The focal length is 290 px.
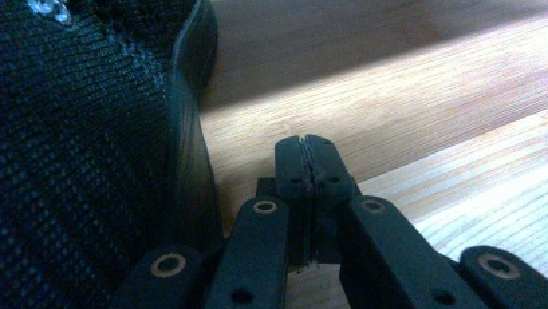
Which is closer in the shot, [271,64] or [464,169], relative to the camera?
[464,169]

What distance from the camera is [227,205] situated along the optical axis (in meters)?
0.107

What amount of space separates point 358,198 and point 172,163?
0.047 metres

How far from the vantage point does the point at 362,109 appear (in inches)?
5.41

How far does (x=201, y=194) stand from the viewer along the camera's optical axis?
8.4 centimetres

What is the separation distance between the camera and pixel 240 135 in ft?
0.425

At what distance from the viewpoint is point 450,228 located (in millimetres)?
109

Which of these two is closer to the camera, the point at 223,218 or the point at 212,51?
the point at 223,218

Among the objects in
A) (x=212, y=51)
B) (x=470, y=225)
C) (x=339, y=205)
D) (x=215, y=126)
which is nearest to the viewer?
(x=339, y=205)

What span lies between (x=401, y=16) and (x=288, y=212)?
6.48 inches

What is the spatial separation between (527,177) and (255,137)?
4.54 inches

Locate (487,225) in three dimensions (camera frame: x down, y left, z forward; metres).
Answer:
(0.027, -0.081, 0.110)

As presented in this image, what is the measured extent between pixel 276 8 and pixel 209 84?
0.077m

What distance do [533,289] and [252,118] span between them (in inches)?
4.30

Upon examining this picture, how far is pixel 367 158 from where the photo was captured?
12.2 cm

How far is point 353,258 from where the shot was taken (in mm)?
69

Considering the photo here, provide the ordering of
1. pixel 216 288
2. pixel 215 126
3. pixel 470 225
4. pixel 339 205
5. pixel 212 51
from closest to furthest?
pixel 216 288
pixel 339 205
pixel 470 225
pixel 215 126
pixel 212 51

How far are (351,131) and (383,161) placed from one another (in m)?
0.019

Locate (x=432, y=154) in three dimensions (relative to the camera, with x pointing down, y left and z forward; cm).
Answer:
(0.0, -6.7, 12.3)

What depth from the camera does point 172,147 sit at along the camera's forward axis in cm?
7.6

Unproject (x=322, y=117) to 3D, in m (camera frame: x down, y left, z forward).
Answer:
(-0.017, -0.022, 0.135)

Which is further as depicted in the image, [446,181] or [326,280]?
[446,181]

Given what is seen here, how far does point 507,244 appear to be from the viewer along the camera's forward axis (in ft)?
0.347
